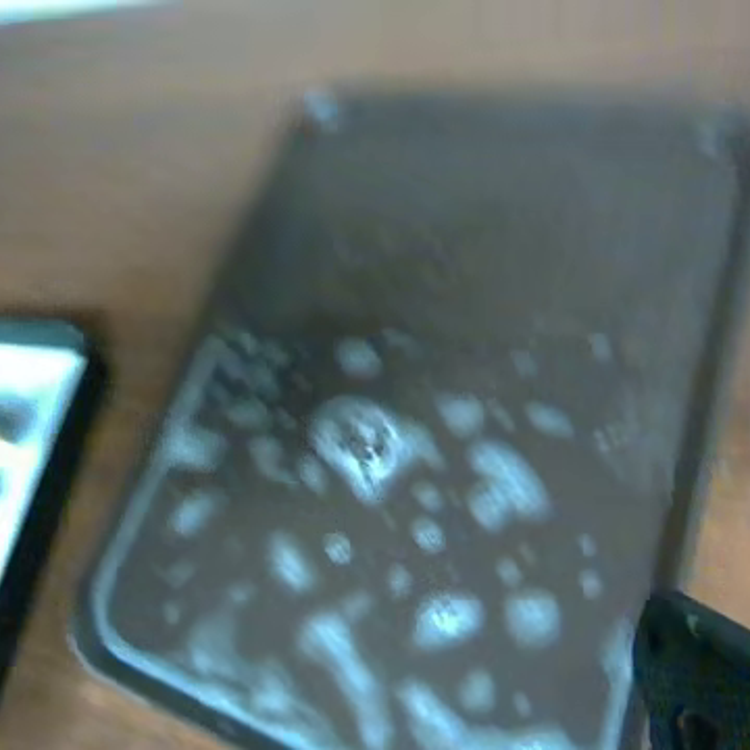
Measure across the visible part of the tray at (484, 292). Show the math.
Physical span ~ 29.7 cm
Edges: (190, 358), (700, 473)
Apparent span = sqrt((700 - 190)**2 + (473 - 358)**2) = 523 px
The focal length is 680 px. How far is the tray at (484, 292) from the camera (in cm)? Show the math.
Depth = focal length * physical span / apparent span = 680 * 29.7 / 523 = 38.6 cm
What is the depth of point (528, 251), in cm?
40.0
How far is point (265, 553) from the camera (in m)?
0.371
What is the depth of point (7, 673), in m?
0.390
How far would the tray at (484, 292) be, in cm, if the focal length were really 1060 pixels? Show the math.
Depth = focal length * physical span / apparent span = 1060 * 29.7 / 523 = 60.2 cm
